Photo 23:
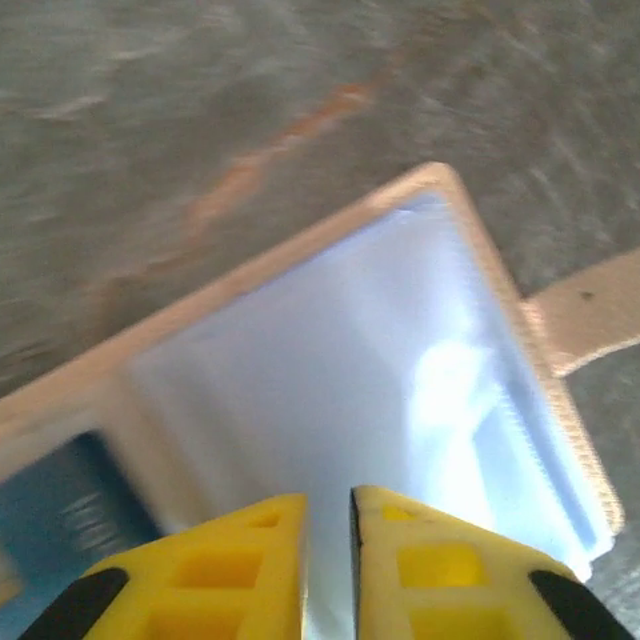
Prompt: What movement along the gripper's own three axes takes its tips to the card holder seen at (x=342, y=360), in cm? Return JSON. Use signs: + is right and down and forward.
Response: {"right_cm": 0.2, "down_cm": -1.9, "forward_cm": 2.3}

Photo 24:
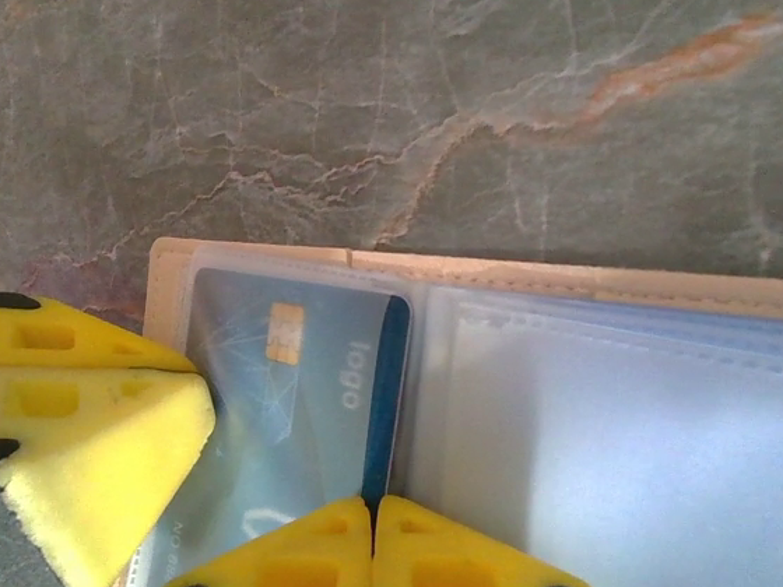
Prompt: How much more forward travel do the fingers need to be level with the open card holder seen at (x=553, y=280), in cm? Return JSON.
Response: {"result_cm": 0.6}

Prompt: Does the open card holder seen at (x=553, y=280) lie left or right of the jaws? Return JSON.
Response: {"result": "right"}

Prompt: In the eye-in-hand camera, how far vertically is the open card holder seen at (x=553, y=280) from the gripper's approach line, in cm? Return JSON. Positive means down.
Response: {"down_cm": -4.3}

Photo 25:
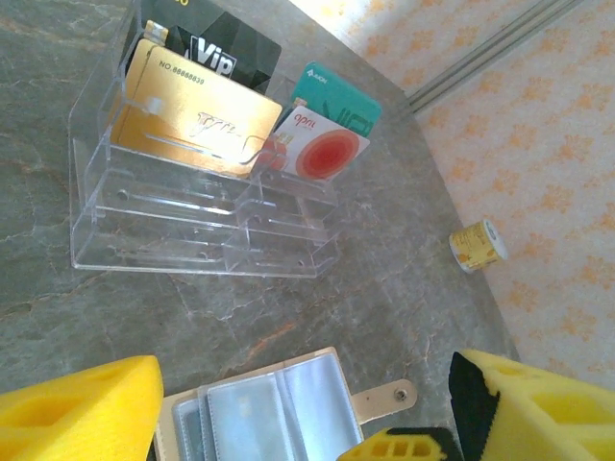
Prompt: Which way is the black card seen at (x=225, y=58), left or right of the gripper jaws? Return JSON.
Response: {"result": "left"}

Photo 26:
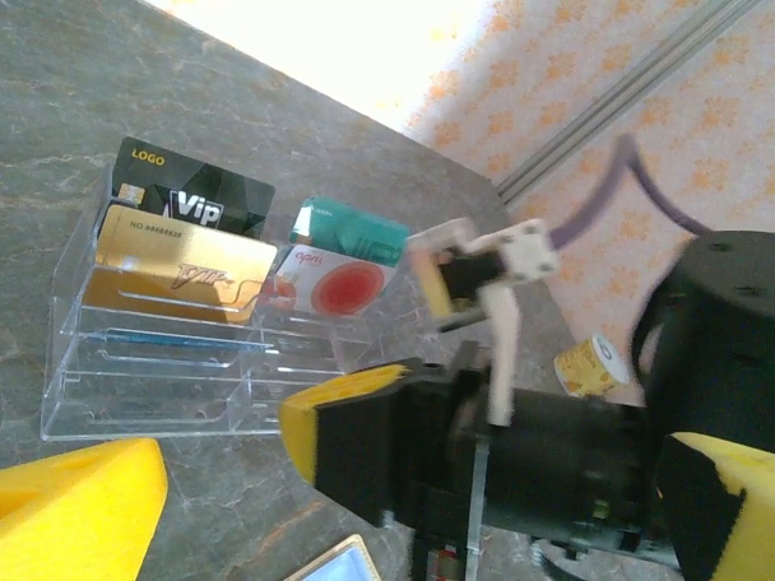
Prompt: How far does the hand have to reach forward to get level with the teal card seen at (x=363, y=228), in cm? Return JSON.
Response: {"result_cm": 25.1}

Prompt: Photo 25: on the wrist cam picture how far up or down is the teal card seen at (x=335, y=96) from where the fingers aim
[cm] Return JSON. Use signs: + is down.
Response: {"down_cm": -4.1}

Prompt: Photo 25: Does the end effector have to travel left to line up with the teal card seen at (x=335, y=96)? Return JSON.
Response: {"result": false}

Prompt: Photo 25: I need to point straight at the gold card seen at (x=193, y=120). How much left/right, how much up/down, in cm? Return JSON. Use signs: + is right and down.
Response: {"right_cm": -6.4, "down_cm": -3.6}

